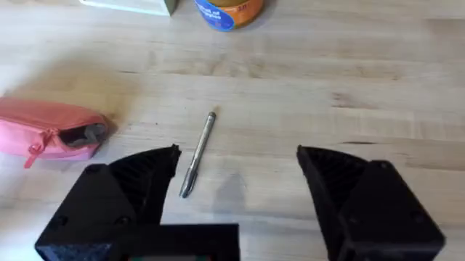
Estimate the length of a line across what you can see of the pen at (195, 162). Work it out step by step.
Actual span ≈ 14.3 cm
Edge pixels: (183, 198), (214, 111)
Span in pixels = √((214 − 183)² + (198 − 111)²) = 92 px
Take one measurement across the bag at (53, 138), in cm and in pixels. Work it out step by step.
Actual span ≈ 8.7 cm
Edge pixels: (51, 158), (57, 102)
Span in pixels = √((57 − 51)² + (158 − 102)²) = 56 px
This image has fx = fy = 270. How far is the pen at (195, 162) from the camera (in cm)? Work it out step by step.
Depth = focal length × actual span ÷ span in pixels = 270 × 14.3 ÷ 92 = 42.0 cm
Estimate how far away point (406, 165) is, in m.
0.40
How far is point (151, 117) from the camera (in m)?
0.44
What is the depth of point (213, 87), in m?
0.45
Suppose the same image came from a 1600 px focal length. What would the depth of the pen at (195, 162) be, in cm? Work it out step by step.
Depth = focal length × actual span ÷ span in pixels = 1600 × 14.3 ÷ 92 = 248.7 cm
